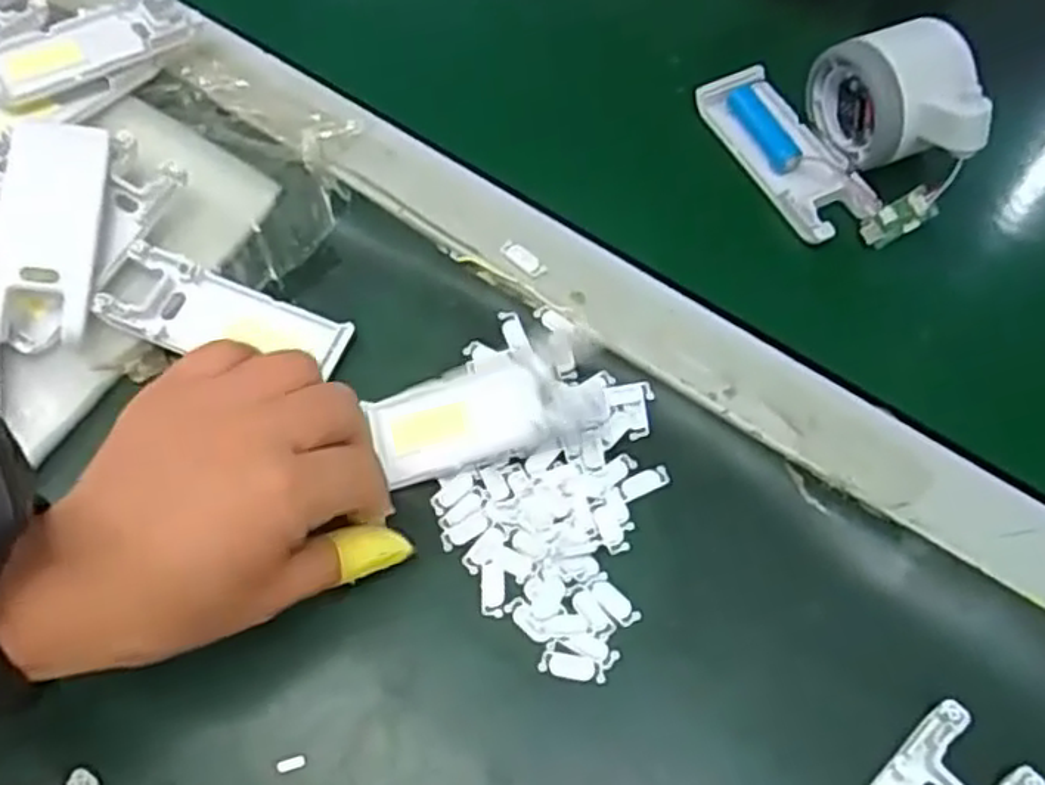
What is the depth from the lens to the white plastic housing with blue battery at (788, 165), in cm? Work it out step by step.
Edge pixels: (702, 85), (833, 237)
Actual span parallel to the image plane ≈ 9.8 cm
Apparent span = √((833 - 702)² + (237 - 85)²) = 201 px
Focal length ≈ 910 px
Depth = focal length · actual span / apparent span = 910 · 9.8 / 201 = 44.4 cm
